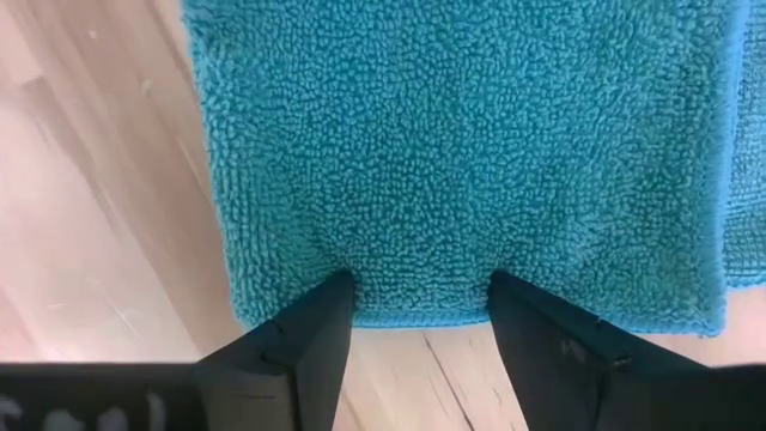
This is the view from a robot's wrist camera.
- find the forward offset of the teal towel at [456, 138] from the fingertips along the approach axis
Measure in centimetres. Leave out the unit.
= 0.5
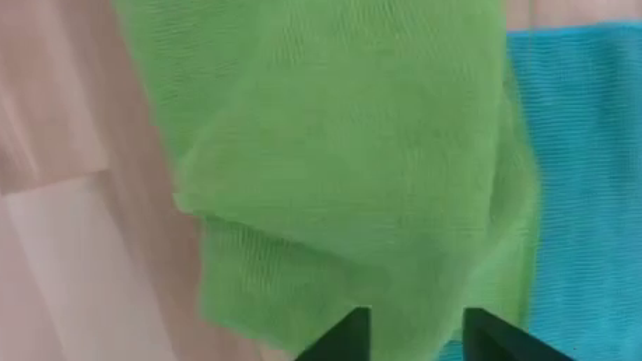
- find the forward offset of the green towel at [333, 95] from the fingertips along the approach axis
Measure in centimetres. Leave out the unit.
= 8.3
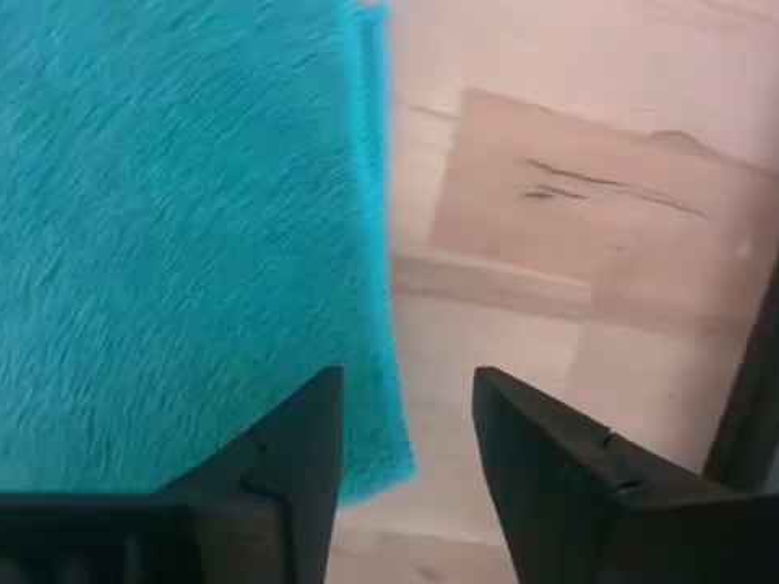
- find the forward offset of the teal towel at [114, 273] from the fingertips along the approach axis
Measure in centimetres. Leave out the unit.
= 3.0
